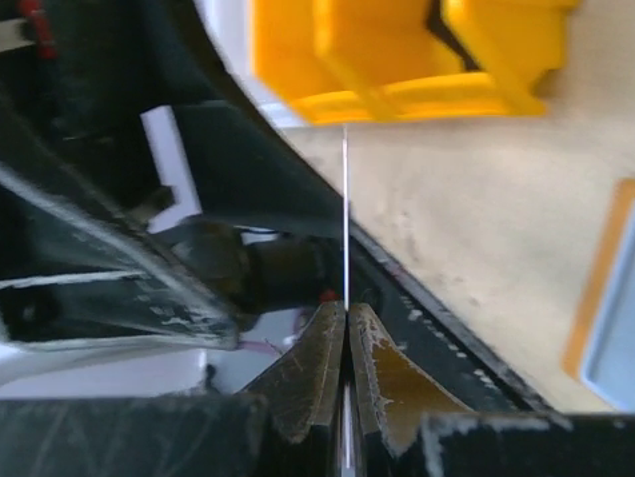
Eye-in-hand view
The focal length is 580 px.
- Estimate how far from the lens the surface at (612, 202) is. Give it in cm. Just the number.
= 26
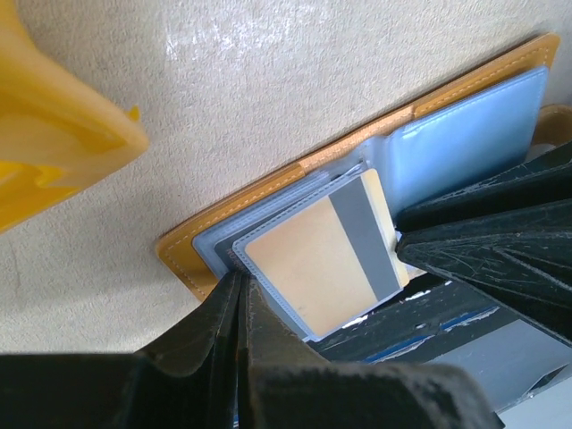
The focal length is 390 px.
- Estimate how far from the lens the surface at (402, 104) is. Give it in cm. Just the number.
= 14
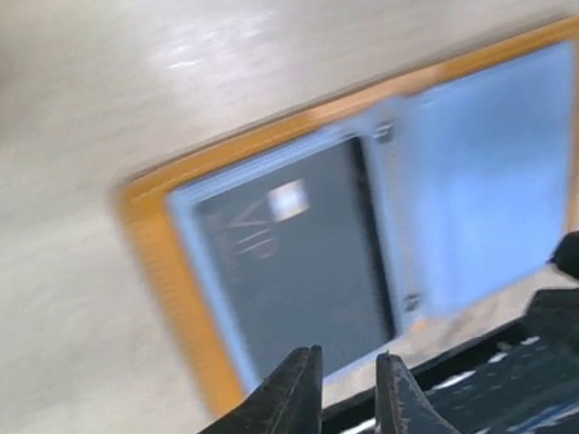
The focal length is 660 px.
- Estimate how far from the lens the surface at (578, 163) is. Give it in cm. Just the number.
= 24
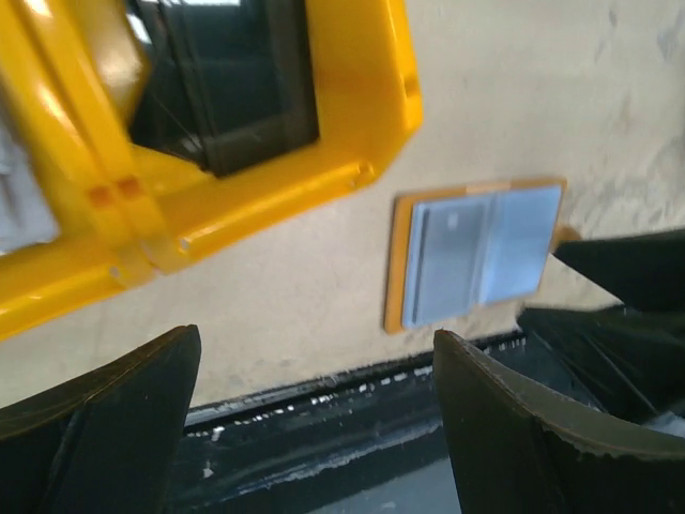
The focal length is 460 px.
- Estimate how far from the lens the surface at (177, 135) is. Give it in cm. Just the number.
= 21
